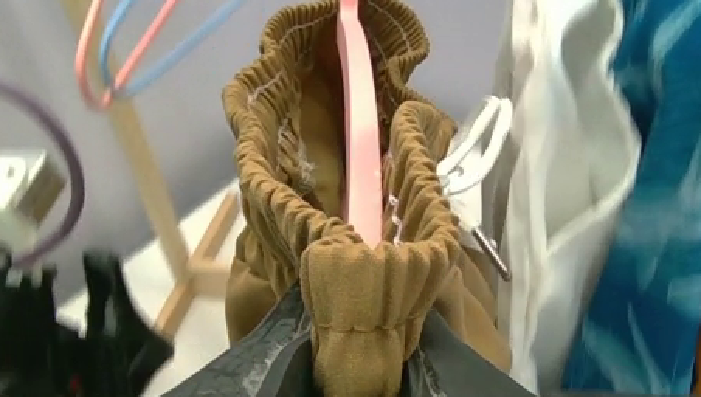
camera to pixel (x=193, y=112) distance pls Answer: Depth: 81.8cm.
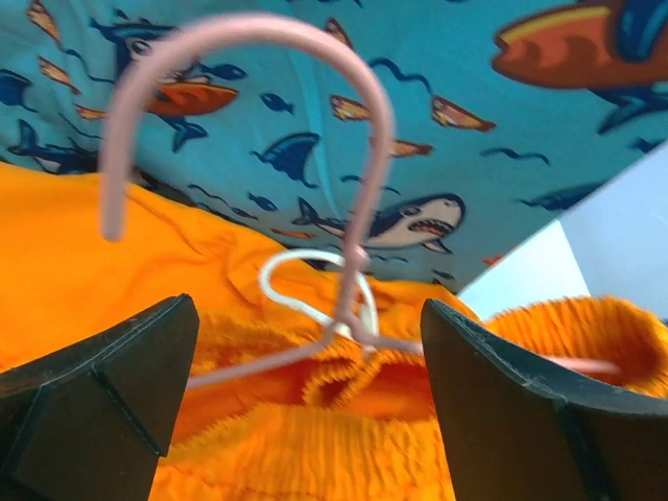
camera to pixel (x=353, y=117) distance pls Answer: Depth: 19.1cm.
